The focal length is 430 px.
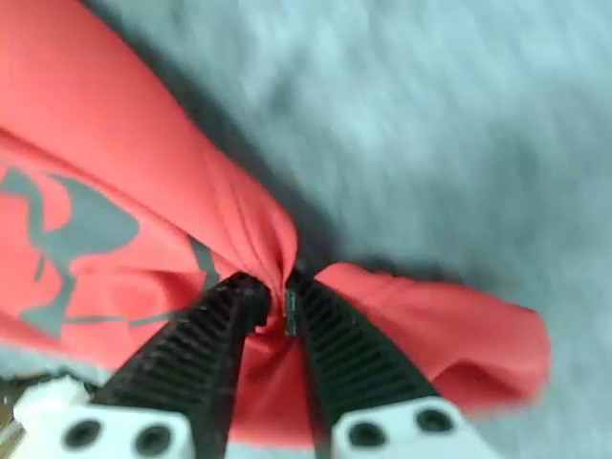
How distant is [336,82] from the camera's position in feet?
0.364

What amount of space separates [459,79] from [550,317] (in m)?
0.093

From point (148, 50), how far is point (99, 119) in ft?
0.074

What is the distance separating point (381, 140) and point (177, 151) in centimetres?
5.5

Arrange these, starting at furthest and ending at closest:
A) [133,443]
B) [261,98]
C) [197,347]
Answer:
[261,98] > [197,347] > [133,443]

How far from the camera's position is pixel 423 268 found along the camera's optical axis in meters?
0.145

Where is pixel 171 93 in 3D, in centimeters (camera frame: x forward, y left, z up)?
(12.2, 3.6, 3.7)

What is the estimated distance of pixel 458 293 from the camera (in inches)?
4.89

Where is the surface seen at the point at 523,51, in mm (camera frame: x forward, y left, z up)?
(99, -50, 39)

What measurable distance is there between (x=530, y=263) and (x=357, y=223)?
0.055 m

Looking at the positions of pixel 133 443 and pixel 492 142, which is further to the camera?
pixel 492 142

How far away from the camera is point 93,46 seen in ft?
0.343

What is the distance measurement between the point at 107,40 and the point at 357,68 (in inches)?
2.39

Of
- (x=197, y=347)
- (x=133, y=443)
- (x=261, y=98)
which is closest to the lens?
(x=133, y=443)

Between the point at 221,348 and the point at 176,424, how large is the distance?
2.6 centimetres

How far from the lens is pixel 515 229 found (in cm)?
12.9

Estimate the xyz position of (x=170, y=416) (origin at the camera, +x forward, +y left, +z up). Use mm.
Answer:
(75, 23, -33)

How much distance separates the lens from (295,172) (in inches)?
5.14

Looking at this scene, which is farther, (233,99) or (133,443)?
(233,99)

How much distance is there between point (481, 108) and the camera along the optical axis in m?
0.108

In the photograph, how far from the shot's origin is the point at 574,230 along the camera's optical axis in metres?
0.125

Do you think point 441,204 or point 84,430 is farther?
point 441,204

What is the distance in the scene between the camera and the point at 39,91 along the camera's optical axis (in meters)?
0.108
